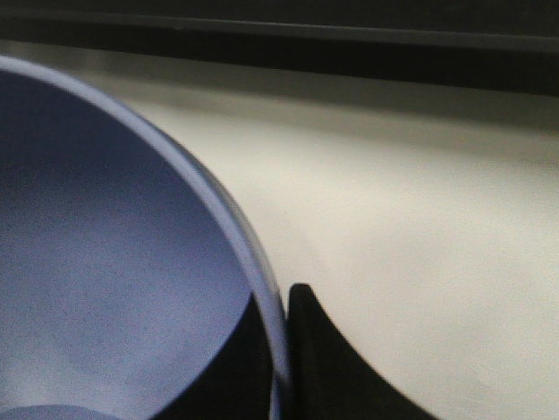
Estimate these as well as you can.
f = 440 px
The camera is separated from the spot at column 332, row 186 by 0.353 m.
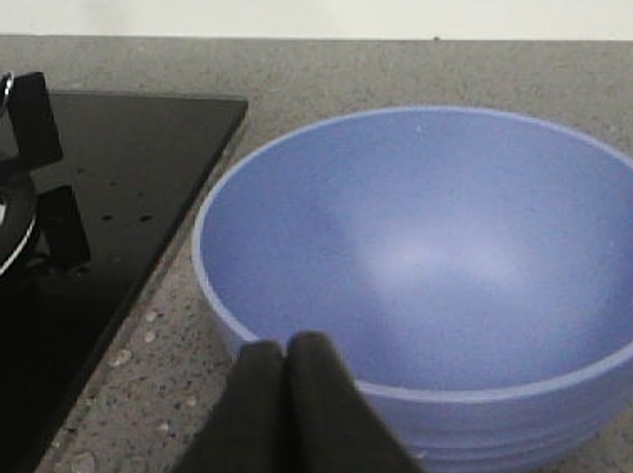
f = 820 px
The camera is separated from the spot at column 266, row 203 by 0.307 m.
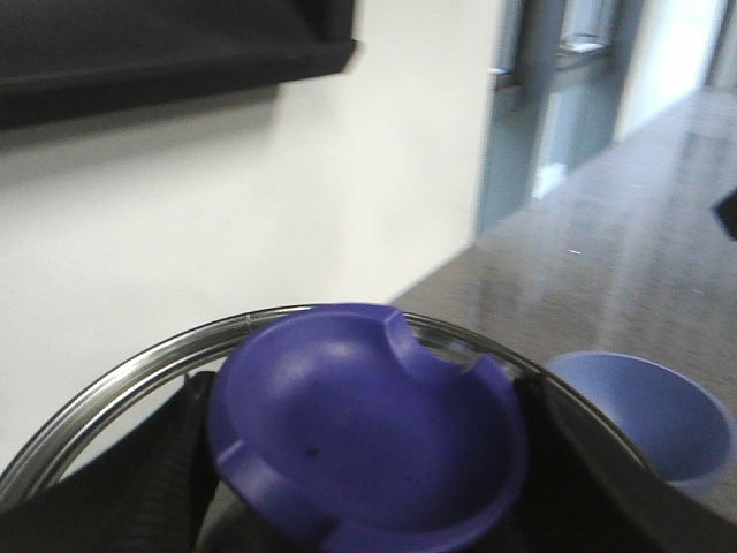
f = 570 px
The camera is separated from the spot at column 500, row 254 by 0.823 m.
